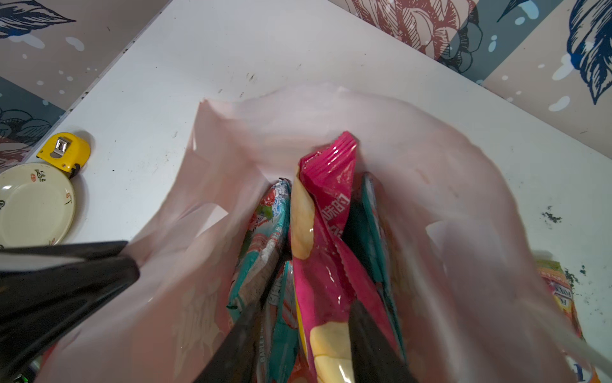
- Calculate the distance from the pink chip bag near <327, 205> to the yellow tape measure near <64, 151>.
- Approximately 45.9 centimetres.
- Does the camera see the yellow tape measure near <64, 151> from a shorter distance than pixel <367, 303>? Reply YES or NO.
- NO.
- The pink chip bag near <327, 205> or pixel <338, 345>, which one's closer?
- Pixel <338, 345>.
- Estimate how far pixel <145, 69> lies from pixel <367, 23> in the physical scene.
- Approximately 43.1 centimetres.
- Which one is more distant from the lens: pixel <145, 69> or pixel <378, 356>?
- Pixel <145, 69>.
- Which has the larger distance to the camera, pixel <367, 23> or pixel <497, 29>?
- Pixel <367, 23>.
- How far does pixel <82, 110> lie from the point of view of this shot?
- Approximately 38.7 centimetres.
